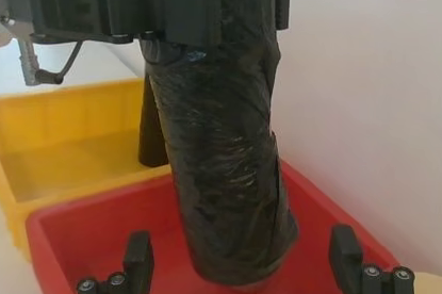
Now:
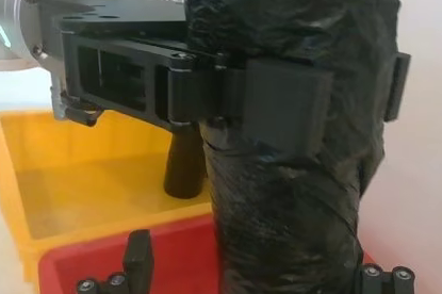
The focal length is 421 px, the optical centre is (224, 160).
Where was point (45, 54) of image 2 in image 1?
[12, 21]
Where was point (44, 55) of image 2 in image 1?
[11, 22]
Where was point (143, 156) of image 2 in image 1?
[117, 132]
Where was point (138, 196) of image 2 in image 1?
[115, 168]
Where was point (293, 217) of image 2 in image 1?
[215, 105]
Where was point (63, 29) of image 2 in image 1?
out of view
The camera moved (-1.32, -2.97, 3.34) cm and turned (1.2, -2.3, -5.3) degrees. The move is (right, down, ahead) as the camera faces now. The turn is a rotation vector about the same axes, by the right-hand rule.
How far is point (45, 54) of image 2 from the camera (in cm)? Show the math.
Match in image 1: (12, 21)
Lens distortion: small
Corrected for the turn = (12, 21) rotated by (-1.2, 2.3, 5.3) degrees = (47, 15)
Shift in y = 15 − 54 = -39 px
Pixels from centre = 15 − 160 = -145 px
Depth = (focal length × move down − pixels from centre × move ahead) ÷ shift = (421 × (-2.97) − (-145) × 3.34) ÷ (-39) = (-1250.37 − (-484.3)) ÷ (-39) = -766.07 ÷ (-39) = 19.6 cm
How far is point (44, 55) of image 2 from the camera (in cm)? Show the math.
Match in image 1: (11, 22)
Lens distortion: small
Corrected for the turn = (11, 22) rotated by (-1.2, 2.3, 5.3) degrees = (46, 16)
Shift in y = 16 − 55 = -39 px
Pixels from centre = 16 − 160 = -144 px
Depth = (focal length × move down − pixels from centre × move ahead) ÷ shift = (421 × (-2.97) − (-144) × 3.34) ÷ (-39) = (-1250.37 − (-480.96)) ÷ (-39) = -769.41 ÷ (-39) = 19.7 cm
